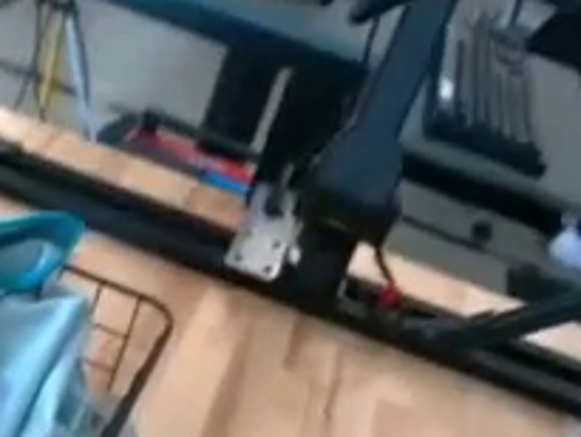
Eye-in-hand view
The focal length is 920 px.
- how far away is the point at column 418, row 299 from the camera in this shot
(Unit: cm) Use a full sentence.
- The picture puts the point at column 418, row 299 at a depth of 94.8 cm.
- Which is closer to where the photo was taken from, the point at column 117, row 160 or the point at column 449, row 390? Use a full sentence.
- Between the point at column 449, row 390 and the point at column 117, row 160, the nearer to the camera turns out to be the point at column 449, row 390.
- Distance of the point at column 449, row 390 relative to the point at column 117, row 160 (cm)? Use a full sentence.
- In the real scene, the point at column 117, row 160 and the point at column 449, row 390 are separated by 42.9 cm, point to point.
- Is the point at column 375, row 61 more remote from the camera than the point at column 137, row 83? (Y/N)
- N.
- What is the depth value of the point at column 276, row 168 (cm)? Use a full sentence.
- The distance between the camera and the point at column 276, row 168 comes out to 112.9 cm.
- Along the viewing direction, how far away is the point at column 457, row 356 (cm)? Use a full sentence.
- The point at column 457, row 356 is at a depth of 89.2 cm.
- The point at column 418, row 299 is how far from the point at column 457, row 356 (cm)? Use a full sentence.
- From the point at column 457, row 356 to the point at column 418, row 299 it is 8.0 cm.
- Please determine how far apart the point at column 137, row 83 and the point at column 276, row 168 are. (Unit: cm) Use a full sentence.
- A straight line from the point at column 137, row 83 to the point at column 276, row 168 would be 221.1 cm long.
